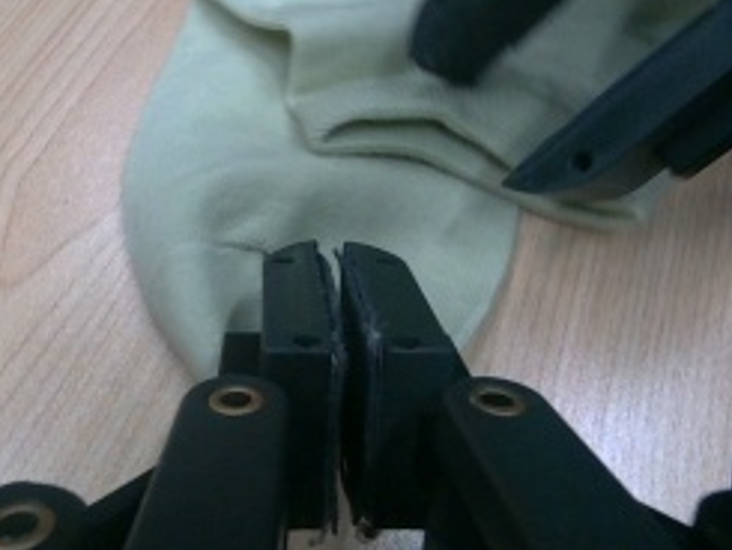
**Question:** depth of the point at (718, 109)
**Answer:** 9.5 centimetres

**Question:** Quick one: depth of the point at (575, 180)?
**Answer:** 9.7 centimetres

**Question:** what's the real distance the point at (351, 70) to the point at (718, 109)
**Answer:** 6.2 centimetres

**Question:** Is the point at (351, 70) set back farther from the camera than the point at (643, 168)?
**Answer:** Yep

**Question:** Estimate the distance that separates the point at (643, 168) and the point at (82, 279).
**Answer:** 9.4 centimetres

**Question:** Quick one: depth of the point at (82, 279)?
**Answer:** 11.4 centimetres

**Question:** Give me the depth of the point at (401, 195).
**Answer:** 11.5 centimetres

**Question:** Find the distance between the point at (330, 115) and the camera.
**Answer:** 12.0 centimetres

